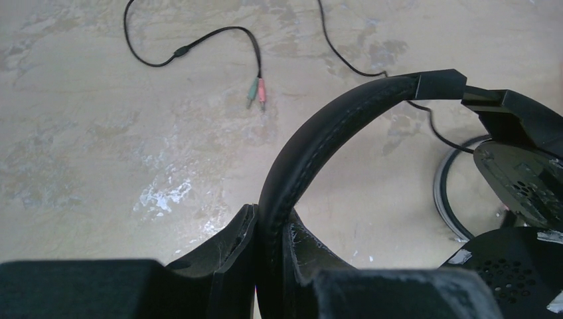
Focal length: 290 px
the spot at (367,197) camera depth: 15.2 in
shallower of the spot at (488,252) and the spot at (428,248): The spot at (488,252)
the spot at (226,27) range from camera: 16.1 in
the spot at (151,131) depth estimate: 15.1 in
camera-to-spot at (217,119) distance: 15.3 in
the spot at (225,125) observed depth: 15.3 in
